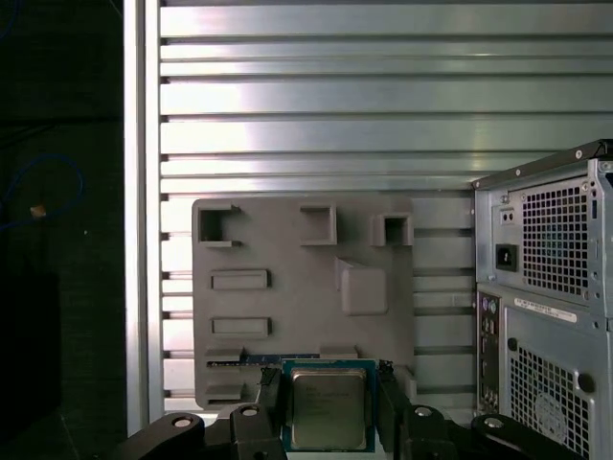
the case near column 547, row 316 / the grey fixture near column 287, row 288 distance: 21.8 cm
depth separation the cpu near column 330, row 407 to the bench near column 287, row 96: 24.2 cm
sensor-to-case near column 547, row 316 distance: 26.1 cm
